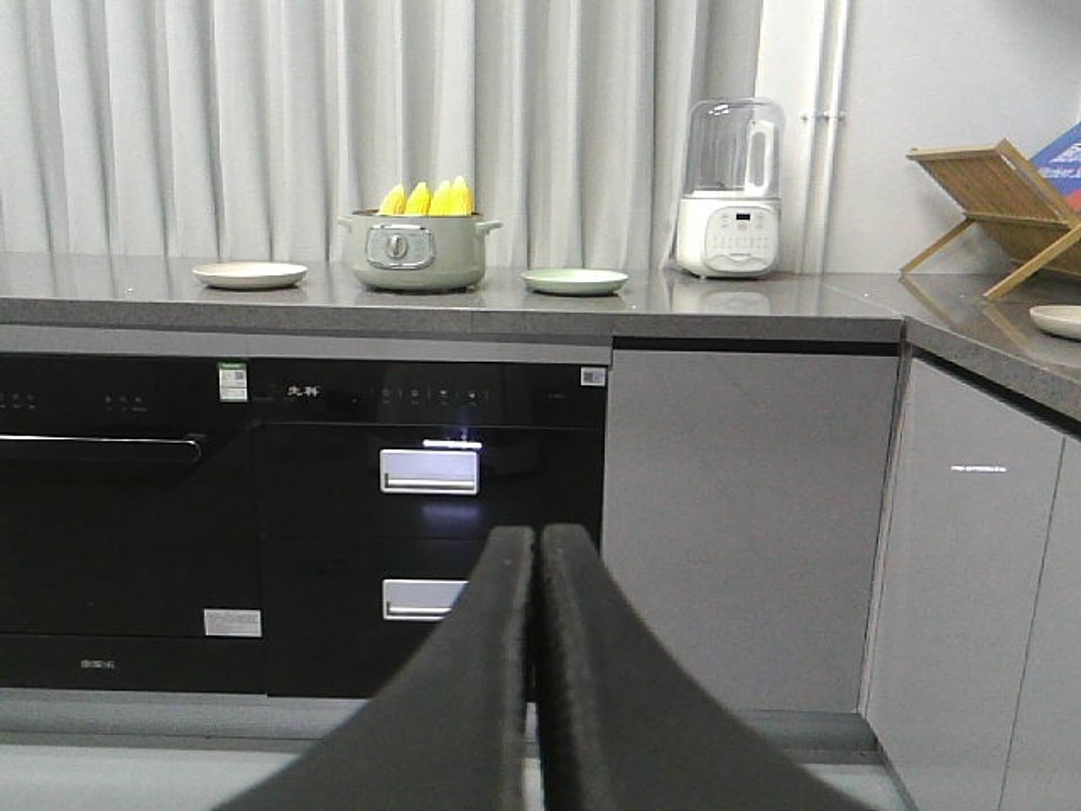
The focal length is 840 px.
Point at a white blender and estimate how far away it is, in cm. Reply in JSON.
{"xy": [730, 203], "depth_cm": 171.4}
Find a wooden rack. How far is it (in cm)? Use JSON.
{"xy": [1000, 193], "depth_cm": 159.3}
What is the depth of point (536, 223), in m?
1.95
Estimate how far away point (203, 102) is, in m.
1.89
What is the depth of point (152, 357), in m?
1.37
